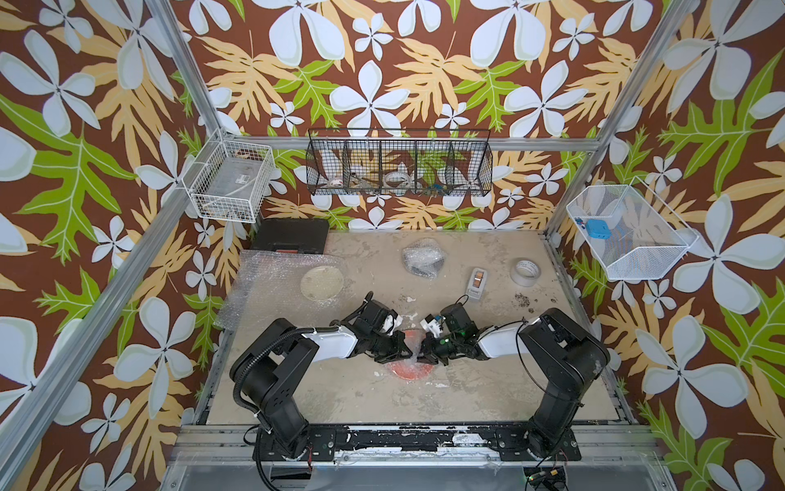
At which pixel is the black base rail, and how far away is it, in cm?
(388, 442), 76.5 cm
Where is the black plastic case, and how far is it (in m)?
(299, 235), 1.210 m
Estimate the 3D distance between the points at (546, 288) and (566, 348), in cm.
59.3
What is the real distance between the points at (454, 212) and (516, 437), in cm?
78.1
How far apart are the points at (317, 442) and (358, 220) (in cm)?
78.4
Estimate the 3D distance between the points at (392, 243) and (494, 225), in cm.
43.9
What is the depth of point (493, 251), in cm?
116.8
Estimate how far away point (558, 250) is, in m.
1.230
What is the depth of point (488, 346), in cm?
68.5
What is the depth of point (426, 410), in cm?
81.2
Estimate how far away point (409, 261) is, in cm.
109.1
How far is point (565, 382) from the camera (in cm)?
49.2
